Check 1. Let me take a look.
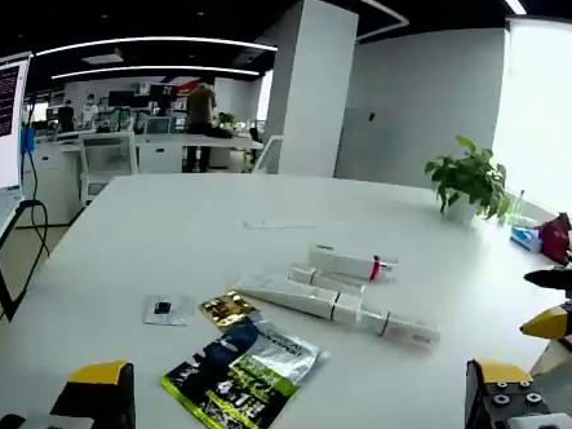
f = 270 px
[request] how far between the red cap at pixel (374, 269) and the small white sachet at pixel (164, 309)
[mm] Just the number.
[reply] 353
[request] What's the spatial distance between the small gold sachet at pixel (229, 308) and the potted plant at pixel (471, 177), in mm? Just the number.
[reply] 1005
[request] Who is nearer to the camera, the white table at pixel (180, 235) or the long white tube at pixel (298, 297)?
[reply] long white tube
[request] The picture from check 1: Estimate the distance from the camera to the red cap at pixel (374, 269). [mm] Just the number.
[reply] 463
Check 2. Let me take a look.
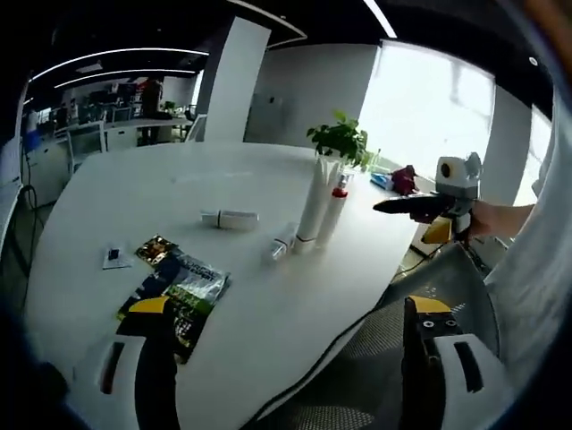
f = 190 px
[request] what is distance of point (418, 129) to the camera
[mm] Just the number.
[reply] 1821
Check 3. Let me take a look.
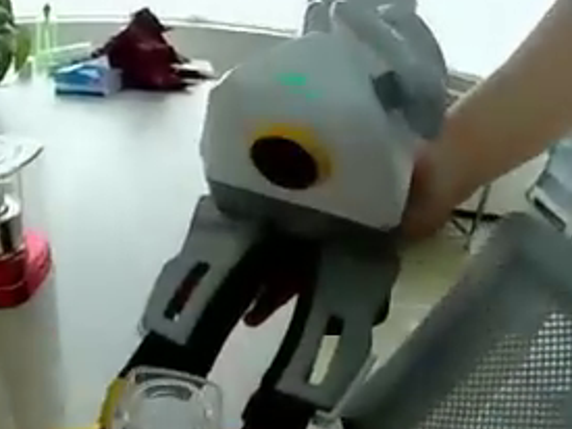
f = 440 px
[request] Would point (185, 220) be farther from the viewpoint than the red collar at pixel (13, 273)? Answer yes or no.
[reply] yes
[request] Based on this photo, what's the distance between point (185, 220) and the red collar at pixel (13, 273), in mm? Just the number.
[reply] 334
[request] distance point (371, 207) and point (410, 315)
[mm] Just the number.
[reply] 1775
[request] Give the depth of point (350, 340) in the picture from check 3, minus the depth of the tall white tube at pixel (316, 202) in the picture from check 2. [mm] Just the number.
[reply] -159
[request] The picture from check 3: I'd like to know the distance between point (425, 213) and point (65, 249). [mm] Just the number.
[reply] 305
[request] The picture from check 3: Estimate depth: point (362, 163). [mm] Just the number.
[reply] 135
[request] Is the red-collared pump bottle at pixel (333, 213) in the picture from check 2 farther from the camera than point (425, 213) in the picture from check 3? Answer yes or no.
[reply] yes
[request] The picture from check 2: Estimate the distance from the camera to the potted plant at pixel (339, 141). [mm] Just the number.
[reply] 995
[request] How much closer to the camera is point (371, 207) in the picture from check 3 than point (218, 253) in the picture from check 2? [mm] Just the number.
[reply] 163
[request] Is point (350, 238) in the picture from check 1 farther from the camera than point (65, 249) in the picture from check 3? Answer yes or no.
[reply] yes
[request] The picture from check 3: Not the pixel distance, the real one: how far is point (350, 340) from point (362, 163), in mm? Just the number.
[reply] 61
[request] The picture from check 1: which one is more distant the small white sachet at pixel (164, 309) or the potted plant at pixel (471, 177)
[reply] potted plant
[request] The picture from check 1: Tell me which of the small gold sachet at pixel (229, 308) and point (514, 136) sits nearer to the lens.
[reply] small gold sachet at pixel (229, 308)
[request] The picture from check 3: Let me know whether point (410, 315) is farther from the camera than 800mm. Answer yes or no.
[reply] yes
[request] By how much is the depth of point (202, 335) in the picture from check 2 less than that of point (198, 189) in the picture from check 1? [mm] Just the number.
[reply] 728
